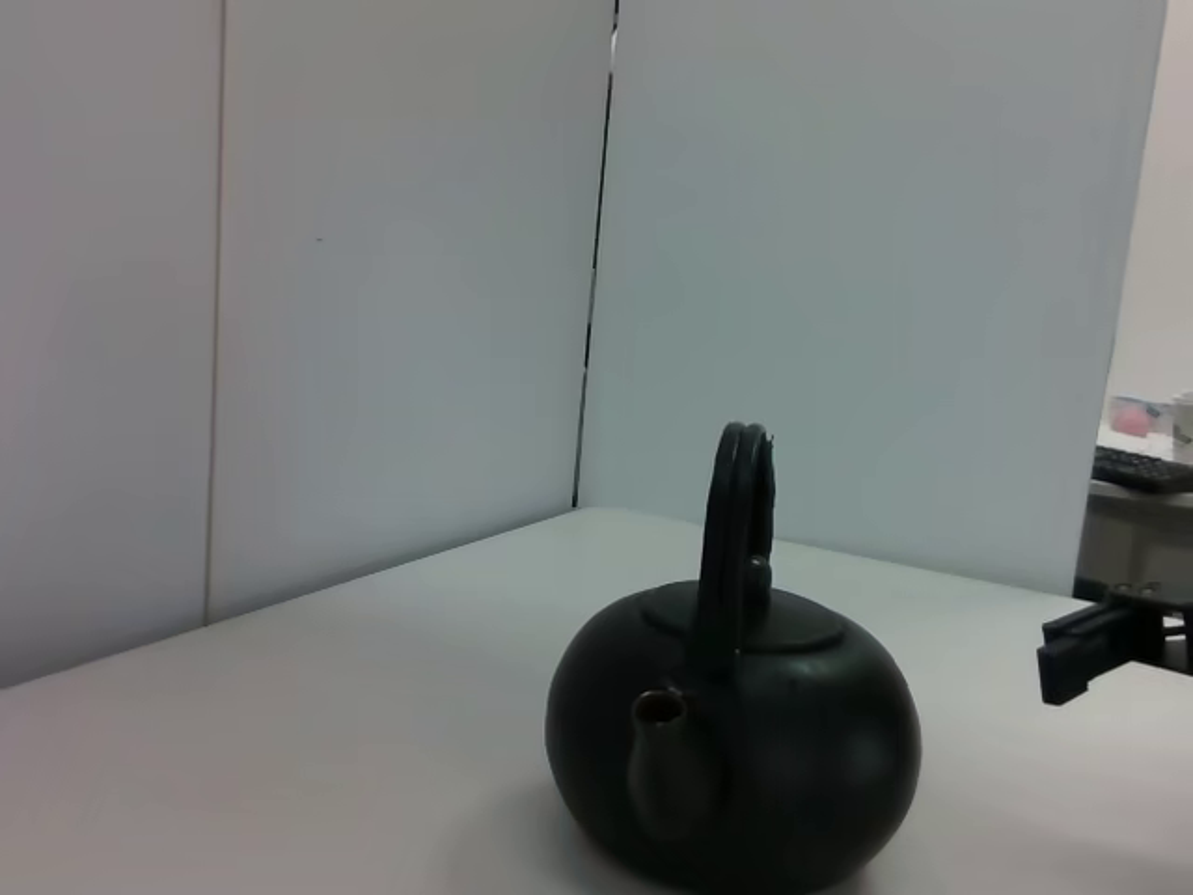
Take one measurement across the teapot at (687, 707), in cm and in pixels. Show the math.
Actual size: about 11.7 cm
Opposite edges: (556, 781), (846, 619)
Size in pixels = sqrt((846 - 556)^2 + (781 - 619)^2) = 332 px
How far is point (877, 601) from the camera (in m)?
0.763
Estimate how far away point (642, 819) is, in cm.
34.6
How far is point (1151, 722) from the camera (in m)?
0.578
